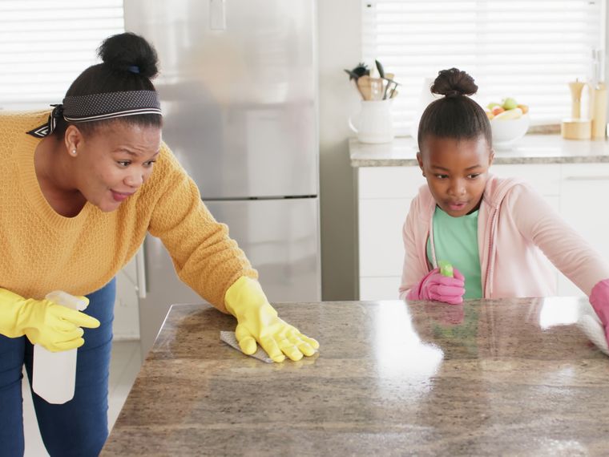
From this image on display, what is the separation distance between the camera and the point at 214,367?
1412 millimetres

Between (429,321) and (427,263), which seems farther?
(427,263)

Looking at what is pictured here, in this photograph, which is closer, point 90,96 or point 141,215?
point 90,96

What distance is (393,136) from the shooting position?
356 centimetres

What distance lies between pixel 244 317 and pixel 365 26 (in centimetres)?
242

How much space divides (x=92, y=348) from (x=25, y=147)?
20.9 inches

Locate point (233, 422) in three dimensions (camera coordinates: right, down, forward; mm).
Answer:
(-99, 272, 1208)

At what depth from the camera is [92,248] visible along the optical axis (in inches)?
72.4

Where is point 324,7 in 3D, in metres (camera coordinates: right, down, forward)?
(0.09, -0.94, 3.68)

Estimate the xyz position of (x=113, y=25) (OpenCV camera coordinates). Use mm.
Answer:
(-801, -852, 3648)

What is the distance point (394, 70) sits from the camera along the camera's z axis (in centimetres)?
377

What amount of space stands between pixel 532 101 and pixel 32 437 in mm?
2452

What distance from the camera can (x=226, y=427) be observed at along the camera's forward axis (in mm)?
1195

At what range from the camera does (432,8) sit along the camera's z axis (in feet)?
12.2

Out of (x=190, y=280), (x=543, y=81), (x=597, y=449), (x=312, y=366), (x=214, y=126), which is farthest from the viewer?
(x=543, y=81)

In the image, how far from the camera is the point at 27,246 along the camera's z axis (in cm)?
173

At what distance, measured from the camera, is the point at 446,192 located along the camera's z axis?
1.80m

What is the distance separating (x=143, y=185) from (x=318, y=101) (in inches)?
80.3

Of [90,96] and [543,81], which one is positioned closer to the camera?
[90,96]

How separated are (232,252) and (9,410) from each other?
1.94 ft

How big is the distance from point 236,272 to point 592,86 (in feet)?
7.93

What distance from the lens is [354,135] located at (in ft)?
12.4

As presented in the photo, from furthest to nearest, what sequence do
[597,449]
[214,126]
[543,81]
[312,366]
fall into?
[543,81] > [214,126] > [312,366] > [597,449]
